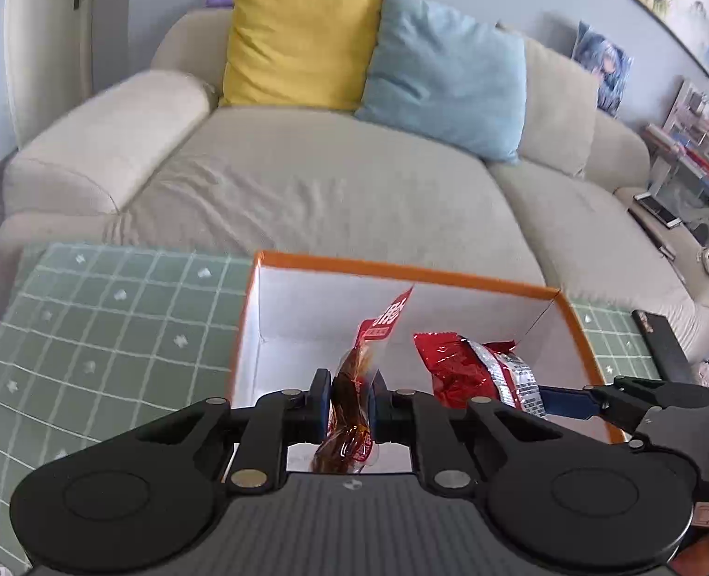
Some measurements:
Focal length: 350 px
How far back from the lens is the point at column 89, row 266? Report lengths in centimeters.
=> 34.3 cm.
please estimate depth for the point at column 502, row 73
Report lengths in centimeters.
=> 72.1 cm.
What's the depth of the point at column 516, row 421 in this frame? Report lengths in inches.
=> 3.2 in.
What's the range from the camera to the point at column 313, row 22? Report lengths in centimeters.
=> 67.2 cm.
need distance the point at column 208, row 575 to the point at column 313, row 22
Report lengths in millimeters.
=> 953 mm.
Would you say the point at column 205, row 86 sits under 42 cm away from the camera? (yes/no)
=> No.
